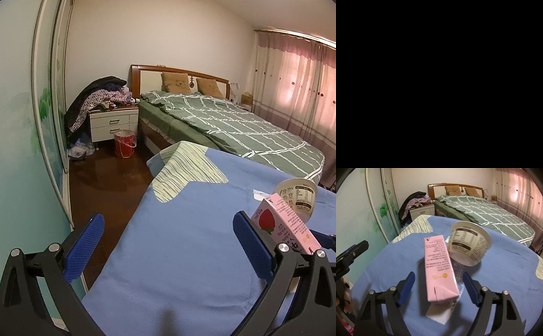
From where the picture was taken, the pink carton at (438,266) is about 114 millimetres away.
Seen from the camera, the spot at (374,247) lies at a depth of 532 millimetres.
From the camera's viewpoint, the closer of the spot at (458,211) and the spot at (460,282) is the spot at (460,282).
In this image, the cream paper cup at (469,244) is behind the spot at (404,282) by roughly 34 millimetres.
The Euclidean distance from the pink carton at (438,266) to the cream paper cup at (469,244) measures 59 millimetres.
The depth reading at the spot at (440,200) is 1607 millimetres.
